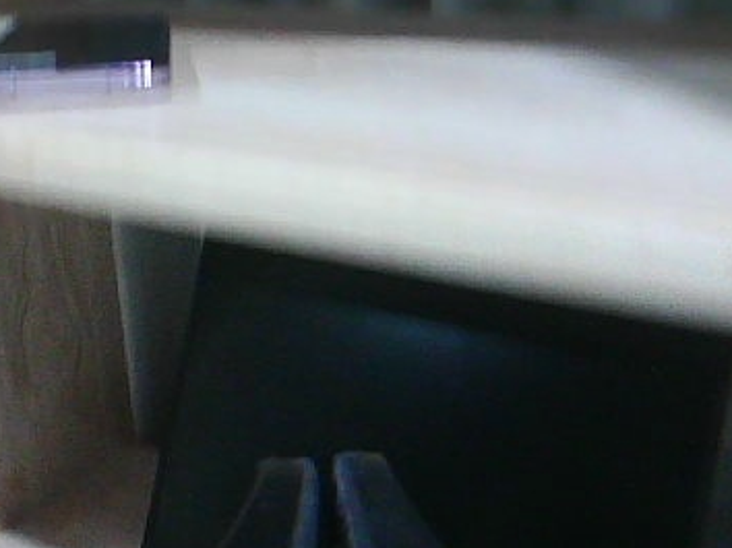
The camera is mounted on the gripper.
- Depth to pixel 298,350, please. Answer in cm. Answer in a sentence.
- In this image, the depth of pixel 298,350 is roughly 57.4 centimeters.
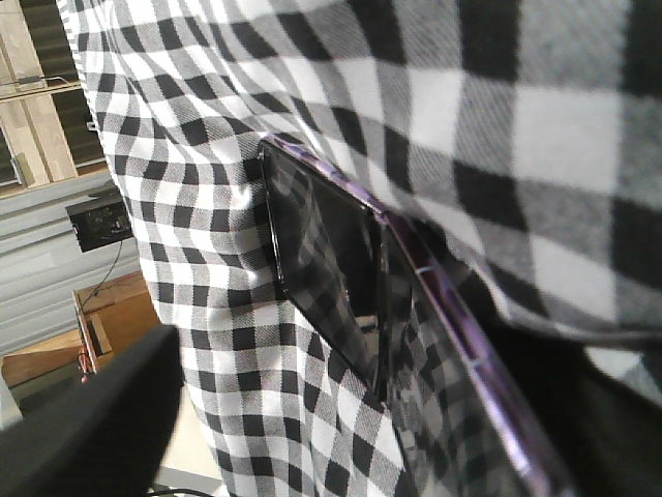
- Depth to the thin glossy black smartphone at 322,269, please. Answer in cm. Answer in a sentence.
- In this image, the depth of the thin glossy black smartphone at 322,269 is roughly 17.2 centimeters.
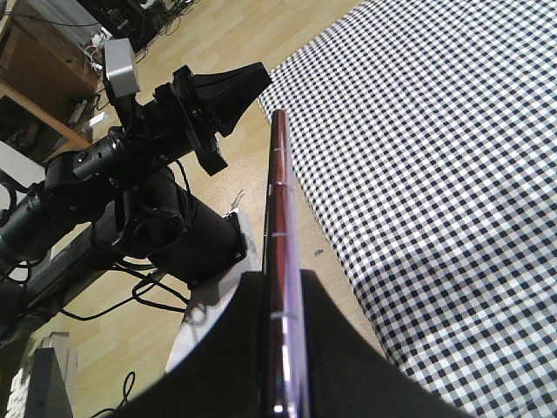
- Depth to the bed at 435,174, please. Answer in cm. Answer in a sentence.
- In this image, the depth of the bed at 435,174 is roughly 79.5 centimeters.
